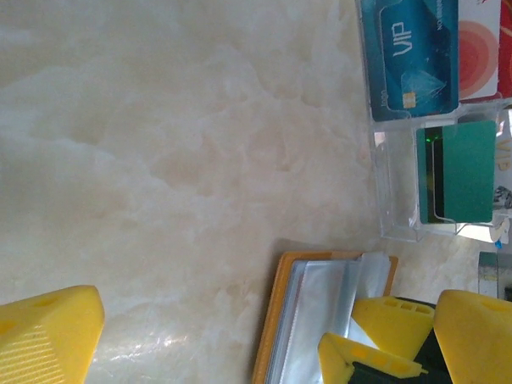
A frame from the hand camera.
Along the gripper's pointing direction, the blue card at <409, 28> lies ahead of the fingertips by 0.18 m.
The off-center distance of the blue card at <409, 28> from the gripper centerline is 0.10 m to the right.
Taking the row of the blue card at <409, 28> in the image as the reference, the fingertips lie below it.
